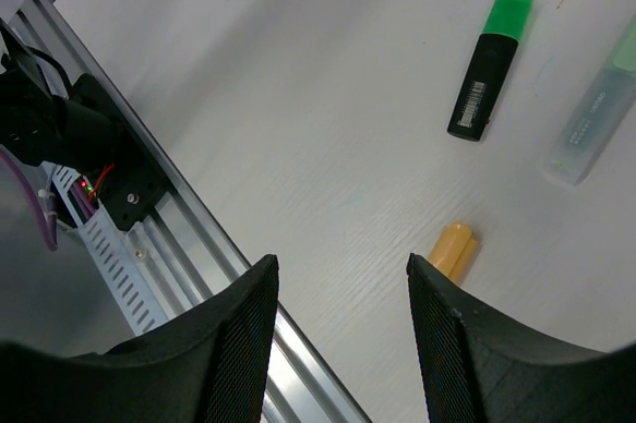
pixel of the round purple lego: Not in frame.
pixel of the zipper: Not in frame.
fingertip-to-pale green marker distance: 21.3 cm.
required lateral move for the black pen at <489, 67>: Right.
